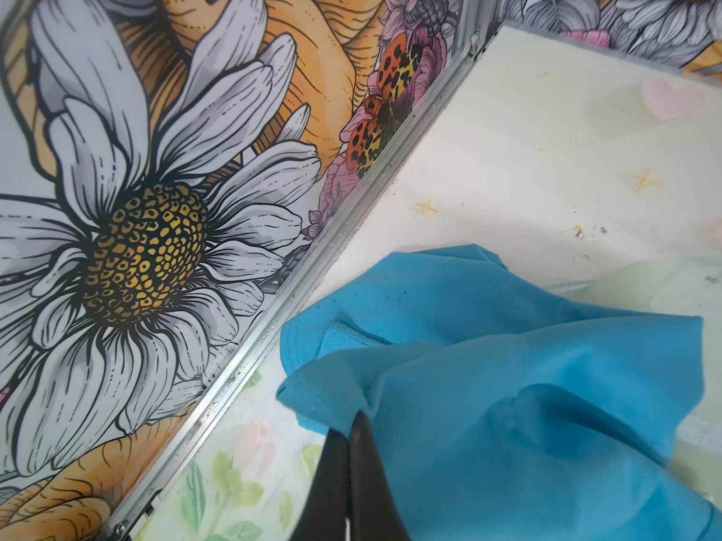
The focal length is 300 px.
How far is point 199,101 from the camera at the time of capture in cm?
17.5

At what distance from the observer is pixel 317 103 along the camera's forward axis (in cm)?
25.6

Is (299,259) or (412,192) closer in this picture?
(412,192)

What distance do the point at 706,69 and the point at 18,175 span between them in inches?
22.67

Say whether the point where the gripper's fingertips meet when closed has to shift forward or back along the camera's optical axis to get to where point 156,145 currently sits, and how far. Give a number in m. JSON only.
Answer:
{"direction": "forward", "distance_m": 0.073}

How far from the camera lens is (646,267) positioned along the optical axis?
10.58 inches

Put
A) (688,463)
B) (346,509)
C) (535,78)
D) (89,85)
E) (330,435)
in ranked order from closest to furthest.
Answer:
(346,509) < (330,435) < (89,85) < (688,463) < (535,78)

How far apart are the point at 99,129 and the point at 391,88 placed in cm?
28.5

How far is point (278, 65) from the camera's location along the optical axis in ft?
0.676

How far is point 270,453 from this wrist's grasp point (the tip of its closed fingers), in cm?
22.0

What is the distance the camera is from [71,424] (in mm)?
220

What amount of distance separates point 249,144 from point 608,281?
315 mm

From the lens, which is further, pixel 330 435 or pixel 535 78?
pixel 535 78

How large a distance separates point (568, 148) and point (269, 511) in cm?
42.3

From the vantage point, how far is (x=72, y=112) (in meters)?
0.132

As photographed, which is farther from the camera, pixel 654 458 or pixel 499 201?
pixel 499 201

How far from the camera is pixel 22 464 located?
0.204 meters

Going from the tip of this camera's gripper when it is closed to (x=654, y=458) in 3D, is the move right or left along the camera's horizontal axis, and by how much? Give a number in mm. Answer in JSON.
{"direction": "right", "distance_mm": 169}

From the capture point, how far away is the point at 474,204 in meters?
0.311

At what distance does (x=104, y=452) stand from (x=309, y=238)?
26.8cm

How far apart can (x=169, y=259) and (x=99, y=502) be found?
26.2 centimetres

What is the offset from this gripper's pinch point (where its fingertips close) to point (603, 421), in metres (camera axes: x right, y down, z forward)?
(0.138, 0.030, 0.080)

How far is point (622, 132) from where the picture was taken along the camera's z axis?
30.8 centimetres

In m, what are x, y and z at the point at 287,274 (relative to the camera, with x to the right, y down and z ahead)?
(-0.090, 0.003, 0.365)

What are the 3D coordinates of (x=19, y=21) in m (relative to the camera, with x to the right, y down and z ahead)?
(-0.128, -0.087, 0.106)

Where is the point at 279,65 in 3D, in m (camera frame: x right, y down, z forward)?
(-0.058, -0.134, 0.207)

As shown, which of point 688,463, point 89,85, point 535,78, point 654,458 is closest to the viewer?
point 89,85
